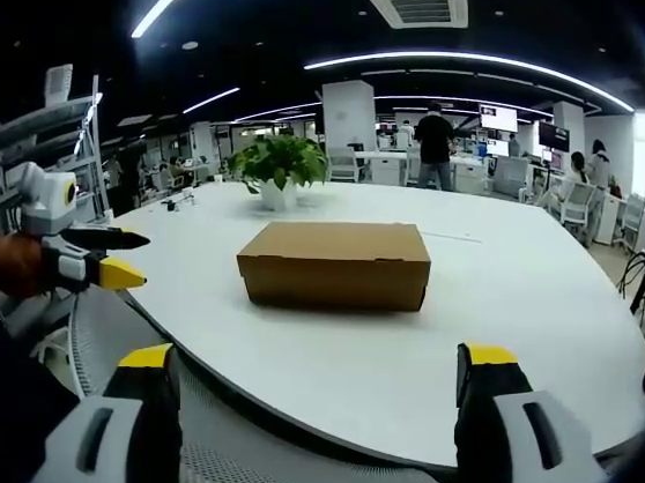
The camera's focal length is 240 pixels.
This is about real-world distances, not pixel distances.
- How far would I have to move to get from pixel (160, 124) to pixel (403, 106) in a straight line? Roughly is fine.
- I get 651 centimeters.
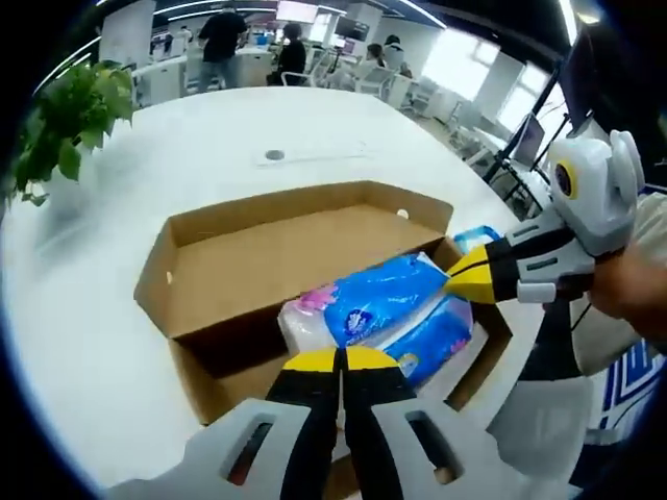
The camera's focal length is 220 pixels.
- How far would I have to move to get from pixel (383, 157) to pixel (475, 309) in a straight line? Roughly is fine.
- I get 42 centimeters.
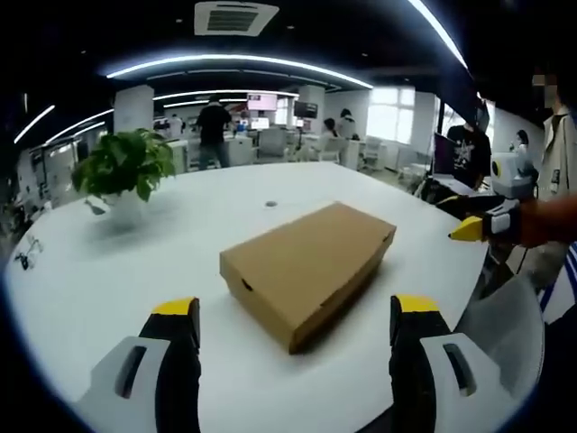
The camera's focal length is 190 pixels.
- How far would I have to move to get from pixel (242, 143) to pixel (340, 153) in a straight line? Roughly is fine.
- I get 191 centimeters.
